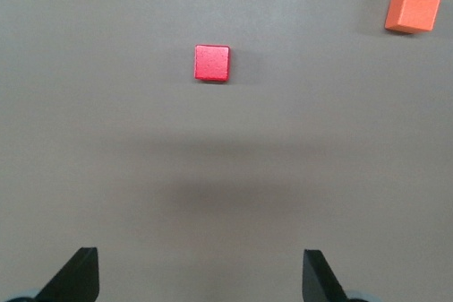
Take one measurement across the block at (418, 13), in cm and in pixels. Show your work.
Physical size ≈ 6.1 cm
Endpoints: (390, 6), (435, 17)
Size in pixels = √((435 − 390)² + (17 − 6)²) = 46 px
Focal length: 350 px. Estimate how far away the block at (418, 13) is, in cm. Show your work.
Depth = focal length × physical size ÷ size in pixels = 350 × 6.1 ÷ 46 = 46.4 cm
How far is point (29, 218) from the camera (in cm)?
60.9
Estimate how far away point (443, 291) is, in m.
0.602
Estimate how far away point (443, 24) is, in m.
0.518
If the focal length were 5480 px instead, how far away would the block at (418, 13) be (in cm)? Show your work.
Depth = focal length × physical size ÷ size in pixels = 5480 × 6.1 ÷ 46 = 726.7 cm
